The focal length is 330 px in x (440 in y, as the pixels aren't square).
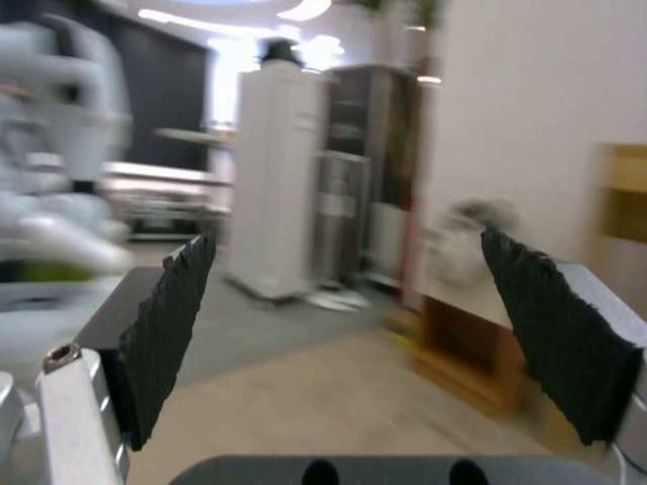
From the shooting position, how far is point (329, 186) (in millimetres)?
2288

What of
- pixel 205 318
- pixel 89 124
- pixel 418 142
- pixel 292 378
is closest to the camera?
pixel 89 124

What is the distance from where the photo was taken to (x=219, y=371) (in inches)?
49.85

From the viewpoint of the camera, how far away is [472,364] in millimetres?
1433

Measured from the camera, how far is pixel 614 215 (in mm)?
1168

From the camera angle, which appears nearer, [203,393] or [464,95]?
[203,393]

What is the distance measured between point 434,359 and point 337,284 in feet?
3.177

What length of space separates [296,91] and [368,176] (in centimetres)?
83.7

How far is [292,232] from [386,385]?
0.863 m

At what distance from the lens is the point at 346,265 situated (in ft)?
7.749

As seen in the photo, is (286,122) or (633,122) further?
(286,122)

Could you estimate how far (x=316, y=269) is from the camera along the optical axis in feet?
7.640

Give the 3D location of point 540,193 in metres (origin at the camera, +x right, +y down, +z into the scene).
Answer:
(1.031, -0.177, 1.556)

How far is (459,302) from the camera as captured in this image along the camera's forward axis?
1.302 metres

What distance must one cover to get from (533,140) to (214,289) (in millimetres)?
1827

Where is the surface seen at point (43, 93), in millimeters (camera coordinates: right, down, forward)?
(-880, -353, 1029)

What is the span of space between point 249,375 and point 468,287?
0.887m

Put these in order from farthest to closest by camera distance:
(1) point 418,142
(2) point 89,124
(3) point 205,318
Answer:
(1) point 418,142
(3) point 205,318
(2) point 89,124

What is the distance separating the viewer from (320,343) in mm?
1611

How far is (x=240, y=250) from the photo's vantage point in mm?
2047

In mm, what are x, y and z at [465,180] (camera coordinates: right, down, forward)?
(786, -260, 1826)

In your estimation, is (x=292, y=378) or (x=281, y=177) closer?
(x=292, y=378)

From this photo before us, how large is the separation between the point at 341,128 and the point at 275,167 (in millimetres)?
1229
